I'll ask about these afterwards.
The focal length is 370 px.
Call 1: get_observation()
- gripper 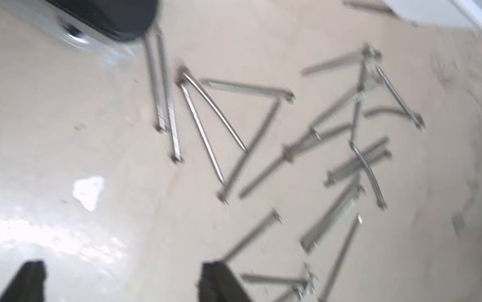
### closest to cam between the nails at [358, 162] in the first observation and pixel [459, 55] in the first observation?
The nails at [358, 162] in the first observation, I think.

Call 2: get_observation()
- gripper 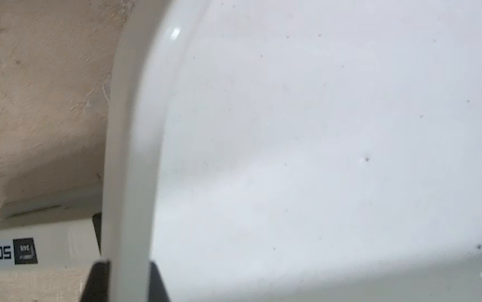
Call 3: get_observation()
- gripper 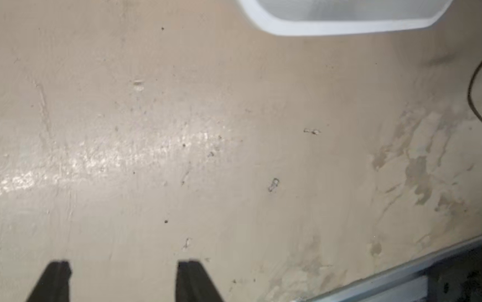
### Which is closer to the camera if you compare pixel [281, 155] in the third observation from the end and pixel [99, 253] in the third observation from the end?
That's pixel [99, 253] in the third observation from the end.

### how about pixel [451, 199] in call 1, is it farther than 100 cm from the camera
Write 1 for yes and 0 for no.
0

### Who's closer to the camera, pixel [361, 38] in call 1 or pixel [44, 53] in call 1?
Pixel [44, 53] in call 1 is closer.

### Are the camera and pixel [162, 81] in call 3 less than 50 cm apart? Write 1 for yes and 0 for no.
1

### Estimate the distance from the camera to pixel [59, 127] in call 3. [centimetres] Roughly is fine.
That's 21 cm.

